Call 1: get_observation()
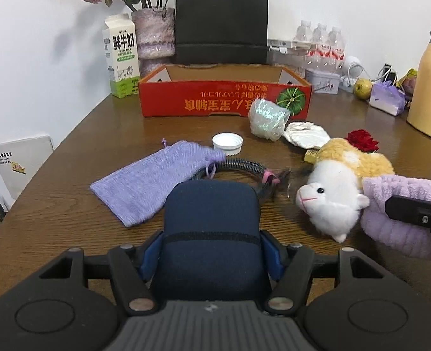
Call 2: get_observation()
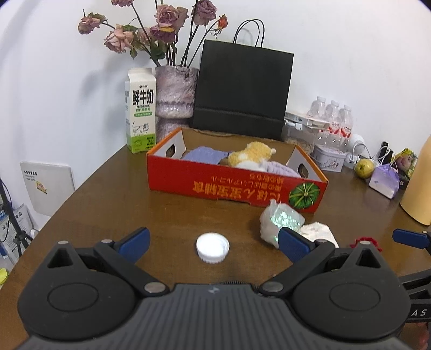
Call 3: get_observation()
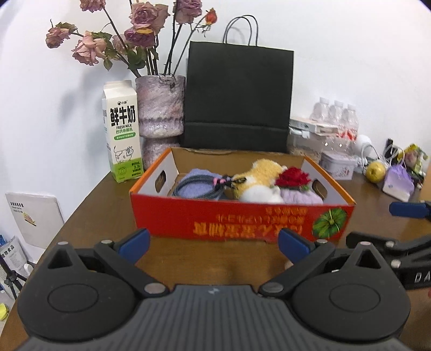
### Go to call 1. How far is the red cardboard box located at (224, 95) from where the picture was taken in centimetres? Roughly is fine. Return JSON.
{"estimate_cm": 41}

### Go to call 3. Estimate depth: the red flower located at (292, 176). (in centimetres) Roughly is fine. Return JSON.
{"estimate_cm": 30}

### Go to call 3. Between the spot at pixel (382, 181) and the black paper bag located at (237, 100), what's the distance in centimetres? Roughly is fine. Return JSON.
{"estimate_cm": 50}

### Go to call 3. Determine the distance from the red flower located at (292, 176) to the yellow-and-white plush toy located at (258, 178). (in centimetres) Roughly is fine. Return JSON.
{"estimate_cm": 6}

